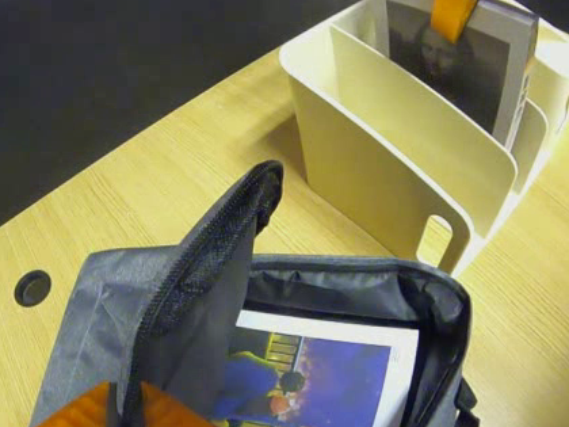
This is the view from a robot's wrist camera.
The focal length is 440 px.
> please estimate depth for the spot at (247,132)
~24.1 inches
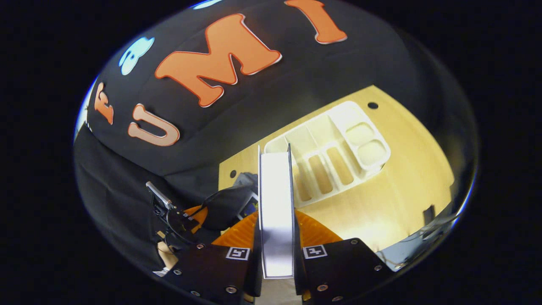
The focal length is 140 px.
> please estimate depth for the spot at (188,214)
~12.1 inches
